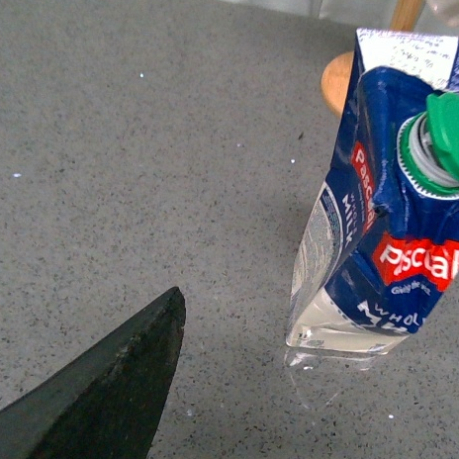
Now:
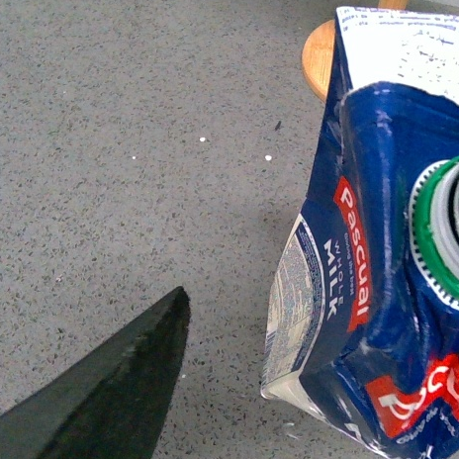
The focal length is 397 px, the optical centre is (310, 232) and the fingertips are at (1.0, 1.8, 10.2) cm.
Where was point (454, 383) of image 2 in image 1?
[429, 260]
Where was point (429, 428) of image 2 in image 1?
[414, 296]
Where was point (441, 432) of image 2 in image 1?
[422, 299]
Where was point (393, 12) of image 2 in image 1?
[388, 32]
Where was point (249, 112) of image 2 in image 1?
[277, 125]
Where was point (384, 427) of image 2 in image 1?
[383, 279]
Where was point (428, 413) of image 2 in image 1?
[413, 282]
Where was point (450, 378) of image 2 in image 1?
[426, 258]
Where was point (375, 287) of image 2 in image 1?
[376, 179]
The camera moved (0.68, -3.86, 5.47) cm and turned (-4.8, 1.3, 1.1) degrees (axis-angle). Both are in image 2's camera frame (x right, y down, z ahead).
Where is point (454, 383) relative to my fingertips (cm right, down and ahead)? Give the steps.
Match in image 1: (429, 260)
Lens distortion: small
Without the rotation = (429, 260) rotated by (4.8, -1.3, -1.1) degrees = (419, 224)
Parallax in y = 224 - 383 = -159 px
Pixels from centre = 224 - 232 = -8 px
Depth = (focal length * move down - pixels from centre * move ahead) / parallax = (397 * (-3.86) - (-8) * 5.47) / (-159) = (-1532.42 - (-43.76)) / (-159) = -1488.66 / (-159) = 9.4 cm
Right of the camera = (x - centre x) * depth / focal length = (454 - 310) * 9.4 / 397 = 3.4 cm
Down from the camera = (y - centre y) * depth / focal length = (383 - 232) * 9.4 / 397 = 3.6 cm
Offset = (right, down, depth) - fingertips = (3.4, 3.6, 9.4) - (1.0, 1.8, 10.2) = (2.4, 1.8, -0.8) cm
Between the fingers? maybe
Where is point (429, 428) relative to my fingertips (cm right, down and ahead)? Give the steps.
Match in image 1: (414, 296)
Lens distortion: small
Without the rotation = (414, 296) rotated by (4.8, -1.3, -1.1) degrees = (404, 260)
Parallax in y = 260 - 428 = -168 px
Pixels from centre = 260 - 232 = 28 px
Depth = (focal length * move down - pixels from centre * move ahead) / parallax = (397 * (-3.86) - 28 * 5.47) / (-168) = (-1532.42 - 153.16) / (-168) = -1685.58 / (-168) = 10.0 cm
Right of the camera = (x - centre x) * depth / focal length = (429 - 310) * 10.0 / 397 = 3.0 cm
Down from the camera = (y - centre y) * depth / focal length = (428 - 232) * 10.0 / 397 = 4.9 cm
Offset = (right, down, depth) - fingertips = (3.0, 4.9, 10.0) - (1.0, 1.8, 10.2) = (2.0, 3.1, -0.2) cm
Between the fingers? no
